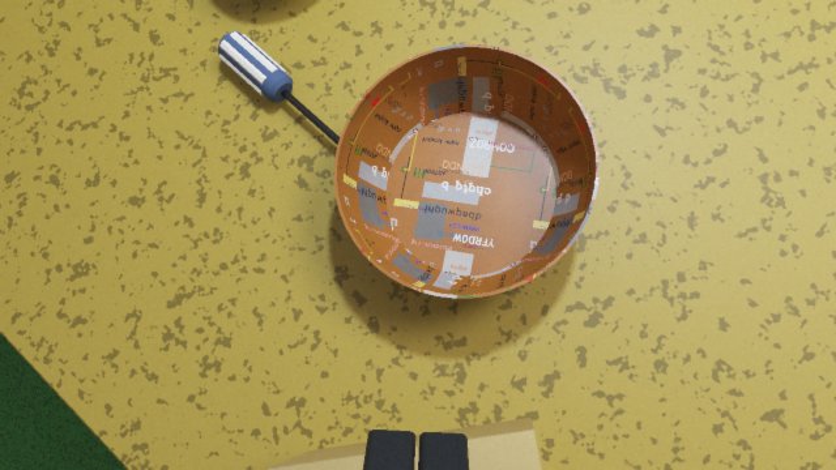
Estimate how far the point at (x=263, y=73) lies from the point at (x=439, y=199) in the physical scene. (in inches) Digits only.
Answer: 5.5
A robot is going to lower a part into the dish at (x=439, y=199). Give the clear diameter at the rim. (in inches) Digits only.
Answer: 5.4
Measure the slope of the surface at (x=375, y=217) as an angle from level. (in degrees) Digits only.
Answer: 65
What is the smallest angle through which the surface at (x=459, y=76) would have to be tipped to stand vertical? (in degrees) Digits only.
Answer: 19
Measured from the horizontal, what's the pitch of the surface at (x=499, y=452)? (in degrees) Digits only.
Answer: 0
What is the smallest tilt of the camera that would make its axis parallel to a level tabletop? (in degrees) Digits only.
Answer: 75
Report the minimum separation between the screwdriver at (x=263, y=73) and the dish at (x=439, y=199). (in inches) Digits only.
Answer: 0.7
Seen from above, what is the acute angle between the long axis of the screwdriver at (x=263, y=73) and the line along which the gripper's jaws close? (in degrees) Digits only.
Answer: 41
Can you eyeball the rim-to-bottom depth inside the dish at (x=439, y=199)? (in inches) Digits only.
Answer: 2.0
